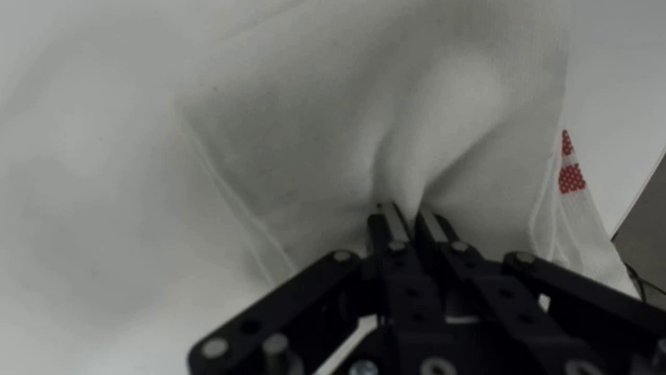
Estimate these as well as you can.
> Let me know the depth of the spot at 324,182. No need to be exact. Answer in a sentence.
That's 0.17m.
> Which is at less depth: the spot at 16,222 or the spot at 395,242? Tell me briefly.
Looks like the spot at 395,242.
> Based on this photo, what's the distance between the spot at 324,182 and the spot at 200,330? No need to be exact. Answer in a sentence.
My estimate is 0.10m.
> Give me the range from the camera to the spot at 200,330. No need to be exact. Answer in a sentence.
It's about 0.19m away.
